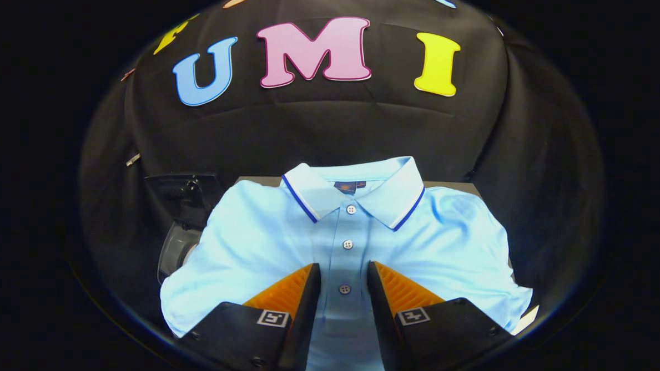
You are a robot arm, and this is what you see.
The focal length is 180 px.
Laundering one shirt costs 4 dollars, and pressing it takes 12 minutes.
The point at 300,66 and the lowest visible button near 344,289: which one is nearer to the camera?

the lowest visible button near 344,289

camera to the point near 398,191 distance pls

17.2 cm

Estimate depth: the point at 351,77.

44.7 cm

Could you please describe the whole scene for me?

A light blue polo shirt is laid out in front of a black cloth backdrop decorated with colourful cut-out letters. Two black gripper fingers with orange inner parts reach in from the bottom of the view, over the shirt. The edges of the picture are dark and rounded, as if seen through a wide lens.

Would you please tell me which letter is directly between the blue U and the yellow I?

The pink letter M is between the blue U and the yellow I.

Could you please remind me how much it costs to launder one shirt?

Laundering one shirt costs 4 dollars.

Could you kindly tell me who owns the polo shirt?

I'm sorry, but the photo can't show who owns the shirt.

Depth reading at the light blue short-sleeved polo shirt near 251,247?

14.9 cm

